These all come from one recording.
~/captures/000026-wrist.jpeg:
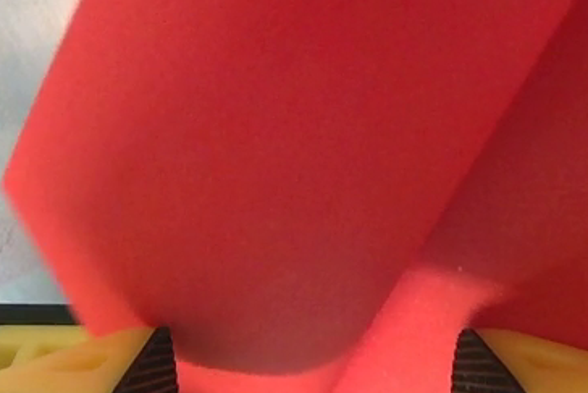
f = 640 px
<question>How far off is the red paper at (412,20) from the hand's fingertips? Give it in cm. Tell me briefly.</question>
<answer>Estimated at 5.2cm.</answer>
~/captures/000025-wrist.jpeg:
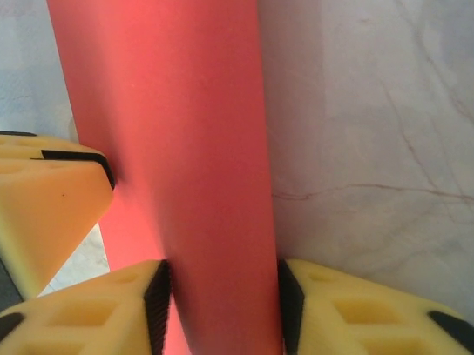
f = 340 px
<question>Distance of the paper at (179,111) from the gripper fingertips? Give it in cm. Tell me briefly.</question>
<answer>4.8cm away.</answer>
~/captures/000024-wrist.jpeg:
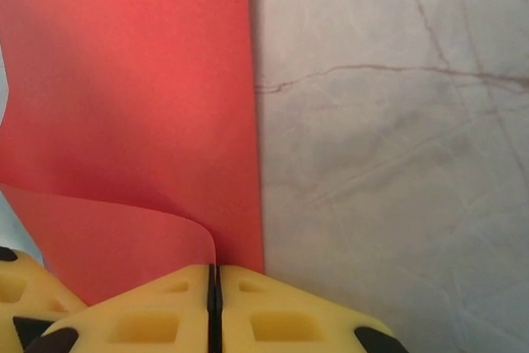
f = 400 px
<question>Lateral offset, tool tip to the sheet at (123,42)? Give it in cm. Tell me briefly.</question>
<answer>About 2.1cm to the left.</answer>
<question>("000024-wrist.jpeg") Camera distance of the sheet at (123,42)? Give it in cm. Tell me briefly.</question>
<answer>Somewhere near 8.9cm.</answer>
